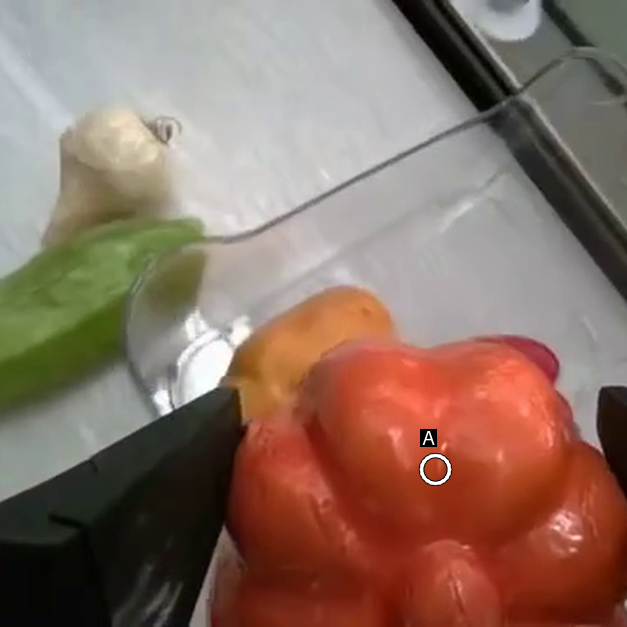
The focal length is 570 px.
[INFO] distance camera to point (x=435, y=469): 8 centimetres
